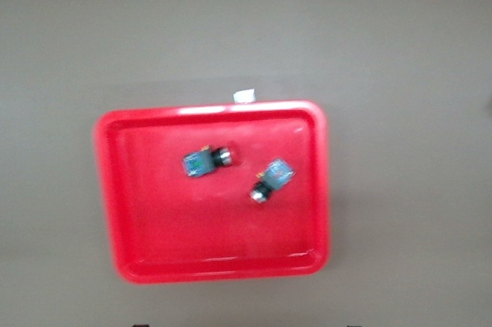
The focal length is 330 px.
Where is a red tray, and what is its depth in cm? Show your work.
Position in the image: (149, 230)
Endpoints: (103, 199), (328, 185)
Apparent size = sqrt((328 - 103)^2 + (199 - 185)^2) = 225 px
True size ≈ 33.3 cm
Depth = focal length * true size / apparent size = 330 * 33.3 / 225 = 48.8 cm
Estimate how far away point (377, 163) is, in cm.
51.4
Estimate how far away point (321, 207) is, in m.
0.496
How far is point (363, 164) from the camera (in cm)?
51.4
